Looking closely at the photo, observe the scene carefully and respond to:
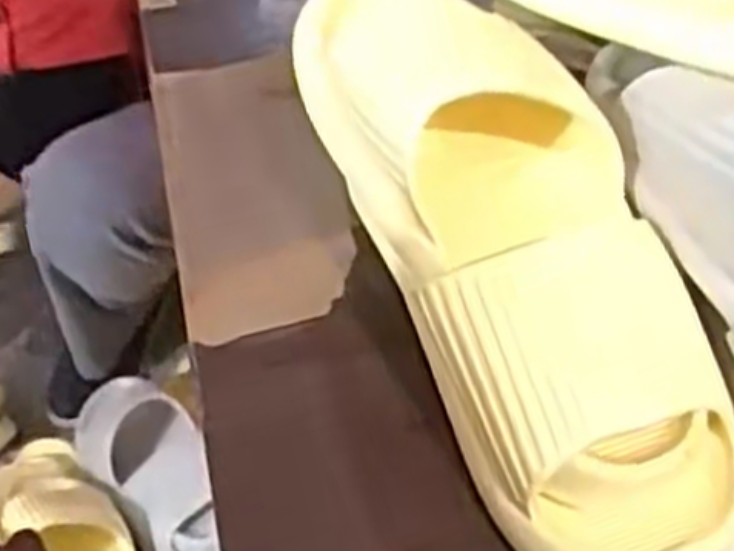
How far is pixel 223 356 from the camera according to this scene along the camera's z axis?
48.9cm

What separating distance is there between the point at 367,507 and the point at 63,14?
0.791m

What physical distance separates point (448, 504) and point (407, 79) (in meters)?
0.164

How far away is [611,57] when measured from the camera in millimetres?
520

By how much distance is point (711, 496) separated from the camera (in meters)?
0.420

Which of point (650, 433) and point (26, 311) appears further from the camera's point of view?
point (26, 311)

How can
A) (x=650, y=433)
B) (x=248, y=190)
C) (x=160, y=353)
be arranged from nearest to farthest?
(x=650, y=433) → (x=248, y=190) → (x=160, y=353)

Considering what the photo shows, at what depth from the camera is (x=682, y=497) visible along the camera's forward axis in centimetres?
41.7

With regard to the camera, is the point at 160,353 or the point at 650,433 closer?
the point at 650,433

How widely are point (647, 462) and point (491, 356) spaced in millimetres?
67

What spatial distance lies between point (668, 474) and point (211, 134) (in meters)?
0.292

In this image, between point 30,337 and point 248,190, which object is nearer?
point 248,190

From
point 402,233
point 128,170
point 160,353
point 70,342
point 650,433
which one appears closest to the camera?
point 650,433

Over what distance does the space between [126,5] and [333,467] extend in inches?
28.52

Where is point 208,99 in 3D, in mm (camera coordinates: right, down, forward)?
(-78, -87, 601)

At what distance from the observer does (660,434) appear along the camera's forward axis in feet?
1.379

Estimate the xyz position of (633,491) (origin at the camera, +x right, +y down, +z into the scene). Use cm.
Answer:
(9.4, 7.7, 41.5)

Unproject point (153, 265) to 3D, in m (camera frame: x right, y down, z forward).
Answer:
(-0.214, -0.010, 1.213)

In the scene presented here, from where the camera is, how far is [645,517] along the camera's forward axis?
1.354 ft

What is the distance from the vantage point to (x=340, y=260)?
0.515m

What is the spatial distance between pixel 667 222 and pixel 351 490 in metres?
0.163

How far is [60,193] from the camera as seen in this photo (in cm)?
117.1

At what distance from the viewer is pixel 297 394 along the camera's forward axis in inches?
18.78
